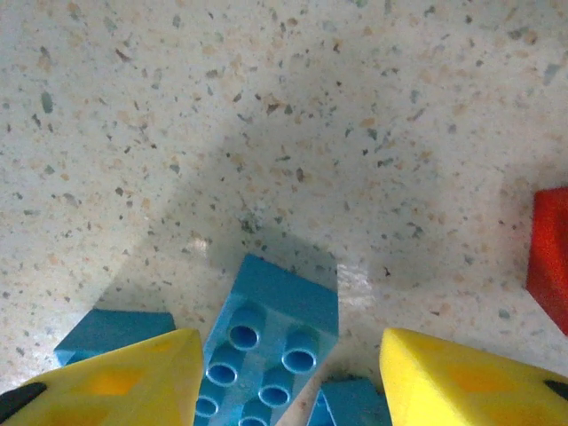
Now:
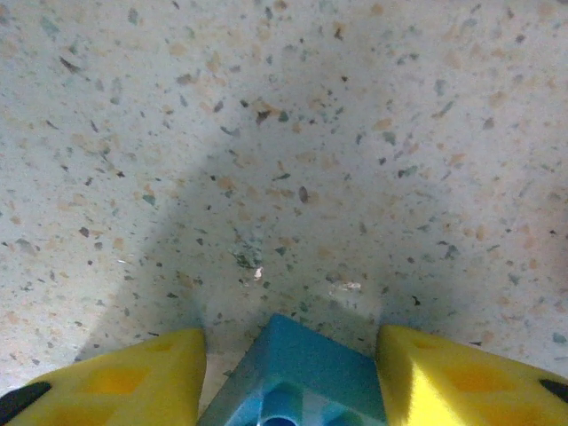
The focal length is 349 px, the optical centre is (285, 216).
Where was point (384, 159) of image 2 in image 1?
[367, 150]
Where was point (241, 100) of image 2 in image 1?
[256, 94]
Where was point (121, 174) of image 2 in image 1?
[154, 146]
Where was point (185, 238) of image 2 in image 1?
[201, 203]
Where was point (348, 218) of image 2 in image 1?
[335, 197]
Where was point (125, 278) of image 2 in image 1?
[148, 233]
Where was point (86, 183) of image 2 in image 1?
[125, 151]
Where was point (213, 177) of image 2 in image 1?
[228, 154]
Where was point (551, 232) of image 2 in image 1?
[500, 222]
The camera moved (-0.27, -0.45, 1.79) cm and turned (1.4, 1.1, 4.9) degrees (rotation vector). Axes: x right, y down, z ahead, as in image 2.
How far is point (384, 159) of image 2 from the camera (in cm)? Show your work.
Same point in image 1: (367, 150)
Lens distortion: small
With the camera's turn undone = (367, 150) rotated by (-1.4, -1.1, -4.9) degrees = (354, 153)
Shift in x = 354 - 384 = -30 px
Pixels from centre = 354 - 285 = 69 px
Depth = (focal length * move right - pixels from centre * move ahead) / shift = (349 * (-0.27) - 69 * 1.79) / (-30) = (-94.23 - 123.51) / (-30) = -217.74 / (-30) = 7.3 cm
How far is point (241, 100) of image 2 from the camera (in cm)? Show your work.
Same point in image 1: (256, 94)
Lens distortion: small
With the camera's turn undone = (256, 94) rotated by (-1.4, -1.1, -4.9) degrees = (240, 106)
Shift in y = 106 - 100 = 6 px, too small to triangulate
Depth by eye: about 6.9 cm
